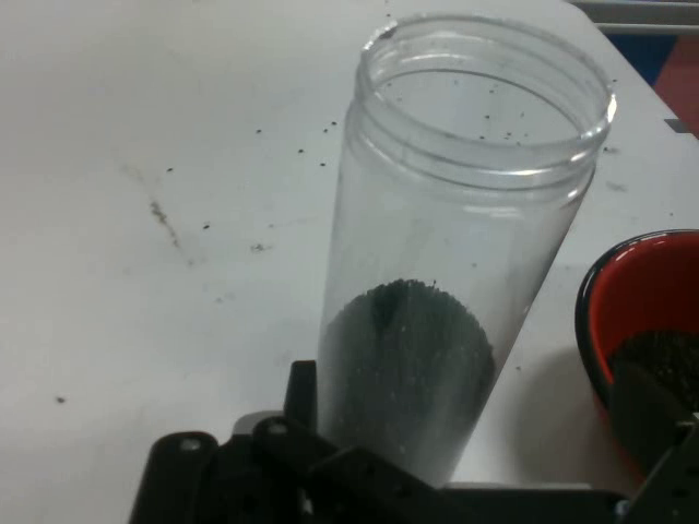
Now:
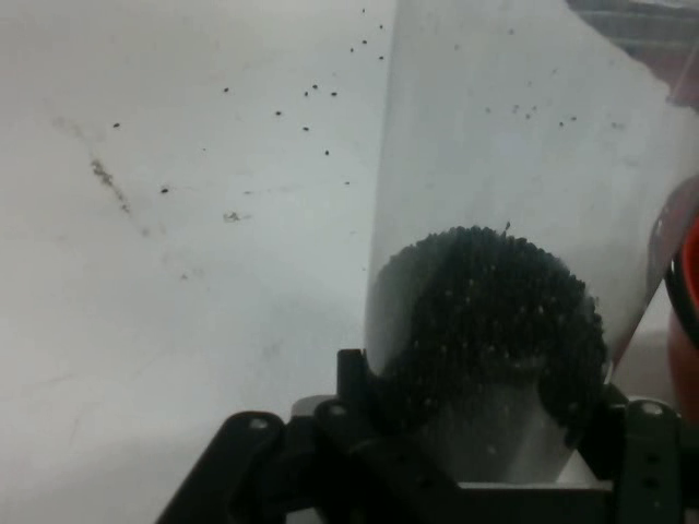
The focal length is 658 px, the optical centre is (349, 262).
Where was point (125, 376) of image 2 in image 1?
[173, 378]
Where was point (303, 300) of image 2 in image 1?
[308, 318]
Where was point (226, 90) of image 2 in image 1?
[258, 131]
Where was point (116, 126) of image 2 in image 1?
[169, 170]
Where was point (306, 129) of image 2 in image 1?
[323, 164]
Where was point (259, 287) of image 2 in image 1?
[275, 308]
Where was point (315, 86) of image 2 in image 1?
[333, 123]
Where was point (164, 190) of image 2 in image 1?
[206, 226]
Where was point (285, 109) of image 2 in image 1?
[306, 147]
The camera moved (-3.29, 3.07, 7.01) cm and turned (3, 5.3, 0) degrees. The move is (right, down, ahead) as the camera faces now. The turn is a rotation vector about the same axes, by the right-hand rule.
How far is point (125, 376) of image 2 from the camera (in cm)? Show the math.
In image 1: (173, 378)
Lens distortion: small
With the camera's turn undone = (173, 378) rotated by (-3, -5.3, 0) degrees = (104, 418)
Disparity in y = 418 − 376 = 42 px
Pixels from centre = 418 − 262 = 156 px
Depth = (focal length × move down − pixels from centre × move ahead) / disparity = (658 × 3.07 − 156 × 7.01) / 42 = (2020.06 − 1093.56) / 42 = 926.5 / 42 = 22.1 cm
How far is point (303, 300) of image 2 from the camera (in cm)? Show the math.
In image 1: (308, 318)
Lens distortion: small
With the camera's turn undone = (308, 318) rotated by (-3, -5.3, 0) degrees = (246, 354)
Disparity in x = 246 − 303 = -57 px
Pixels from centre = 246 − 349 = -103 px
Depth = (focal length × move right − pixels from centre × move ahead) / disparity = (658 × (-3.29) − (-103) × 7.01) / (-57) = (-2164.82 − (-722.03)) / (-57) = -1442.79 / (-57) = 25.3 cm
